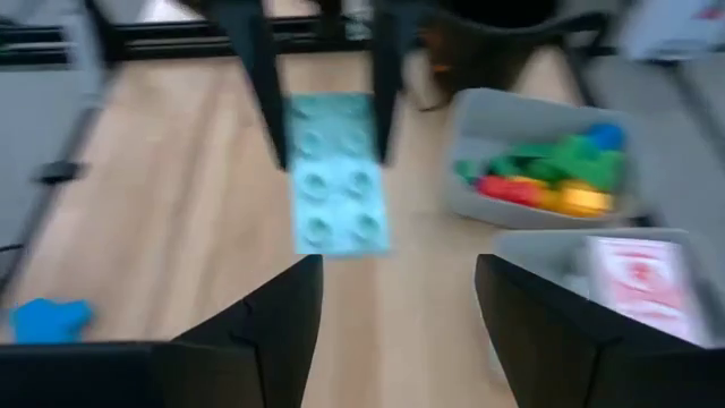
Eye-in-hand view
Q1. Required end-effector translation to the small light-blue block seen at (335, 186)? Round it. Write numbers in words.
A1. Two centimetres to the left / two centimetres up / three centimetres forward

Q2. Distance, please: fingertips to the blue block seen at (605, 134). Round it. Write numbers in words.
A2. Forty-one centimetres

